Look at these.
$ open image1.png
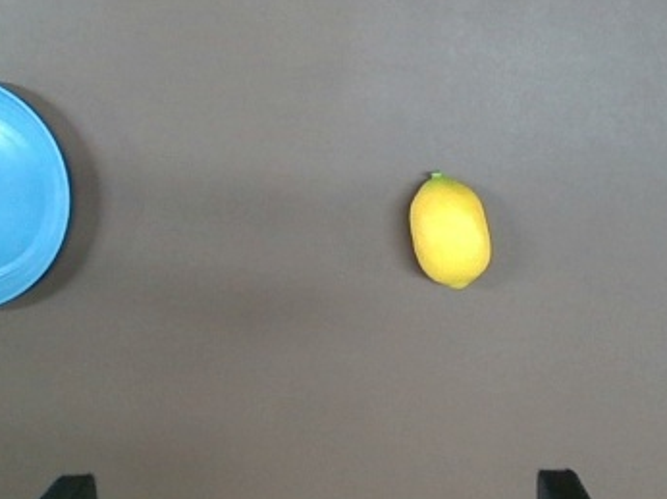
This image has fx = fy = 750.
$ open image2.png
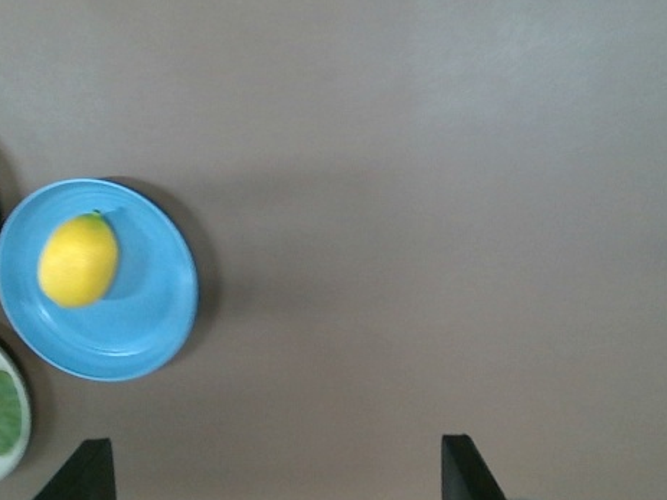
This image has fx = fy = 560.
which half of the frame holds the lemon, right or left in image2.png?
left

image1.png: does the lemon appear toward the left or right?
right

